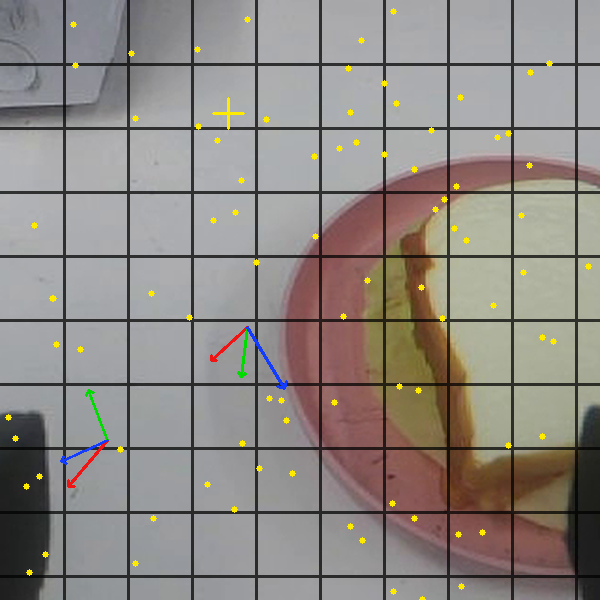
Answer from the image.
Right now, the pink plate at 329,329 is 31 centimeters from the gripper tips.
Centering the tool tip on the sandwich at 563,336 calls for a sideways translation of 10 centimeters to the right.
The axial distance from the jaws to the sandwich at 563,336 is 22 centimeters.
